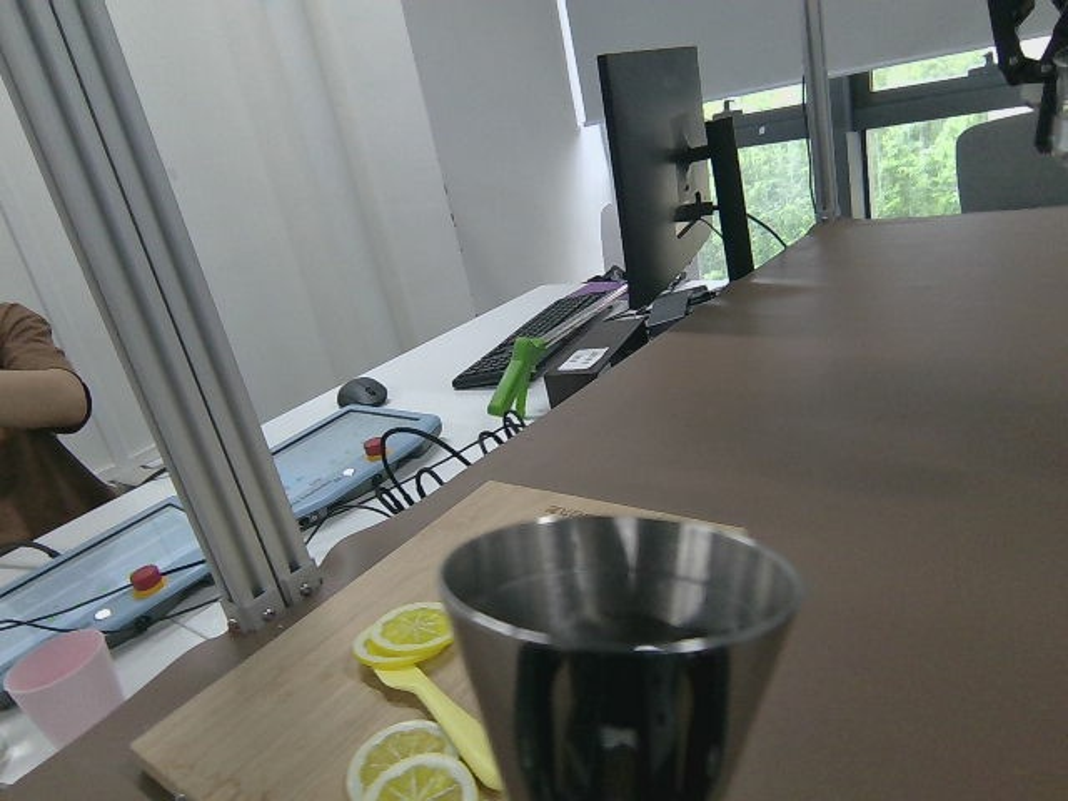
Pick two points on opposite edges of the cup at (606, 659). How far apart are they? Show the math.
True size ≈ 5.5 cm
Endpoints: (464, 659), (775, 659)
Size in pixels = 775 − 464 = 311 px
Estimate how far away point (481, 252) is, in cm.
252.5
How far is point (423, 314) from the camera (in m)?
2.659
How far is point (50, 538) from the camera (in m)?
1.074
